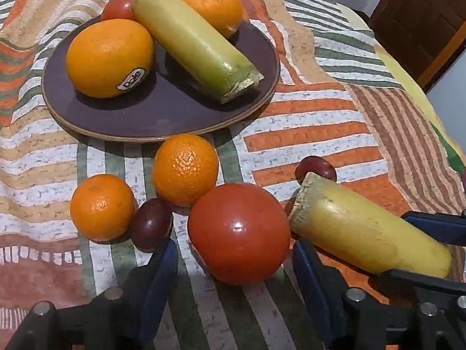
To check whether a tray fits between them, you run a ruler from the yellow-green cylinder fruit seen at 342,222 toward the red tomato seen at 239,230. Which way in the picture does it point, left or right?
Left
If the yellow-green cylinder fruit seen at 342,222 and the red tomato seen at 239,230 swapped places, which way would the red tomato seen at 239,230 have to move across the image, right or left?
Right
